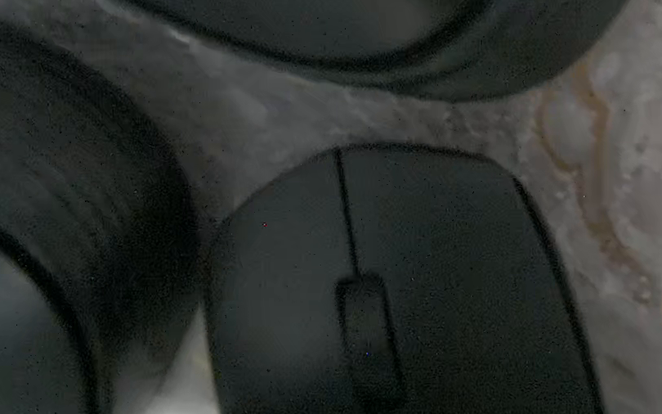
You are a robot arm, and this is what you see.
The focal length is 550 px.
Checking: how far is point [374, 285] from my camera right now? Tell me briefly.
76 millimeters or so.
How far from the camera would you say point [570, 200] is? Tell me briefly.
About 84 millimeters.
Less than 30 millimeters from the camera: is that where point [636, 56] is?
Nope.
